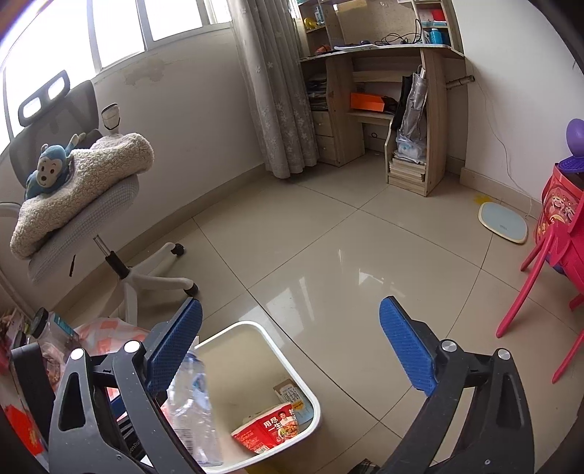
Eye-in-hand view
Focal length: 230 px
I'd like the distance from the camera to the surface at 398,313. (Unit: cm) 9.0 centimeters
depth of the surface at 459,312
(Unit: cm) 50.6 centimeters
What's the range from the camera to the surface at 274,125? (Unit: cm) 109.3 centimeters
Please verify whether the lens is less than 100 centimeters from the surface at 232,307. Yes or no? Yes
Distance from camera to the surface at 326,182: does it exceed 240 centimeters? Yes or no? No
